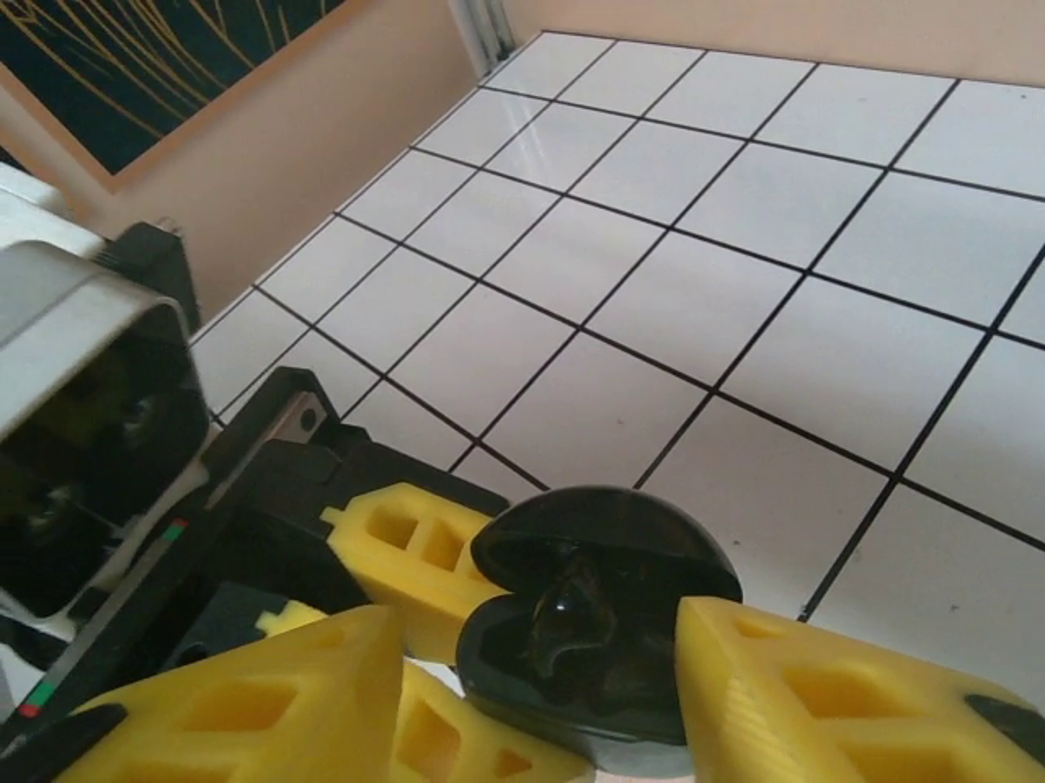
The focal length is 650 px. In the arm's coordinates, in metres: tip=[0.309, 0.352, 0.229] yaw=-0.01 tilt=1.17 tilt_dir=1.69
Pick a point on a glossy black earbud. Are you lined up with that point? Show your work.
Glossy black earbud: pixel (564, 620)
Going straight down, the gripper lands at: (556, 658)
Offset right in the image ≈ 0.002 m
Offset up in the image ≈ 0.005 m
Image right, in the arm's axes = (cos(yaw), sin(yaw)) = (cos(-0.01), sin(-0.01)) = (1.000, -0.010)
Image up, in the arm's axes = (-sin(yaw), cos(yaw)) = (0.010, 1.000)
Move = offset right * image right + offset up * image up = 0.002 * (1.000, -0.010) + 0.005 * (0.010, 1.000) = (0.002, 0.005) m
Target = tip + move = (0.309, 0.352) + (0.002, 0.005) = (0.311, 0.357) m
Distance to move = sqrt(0.002^2 + 0.005^2) = 0.005 m
Lined up (within 0.02 m)? 0.005 < 0.02, so yes
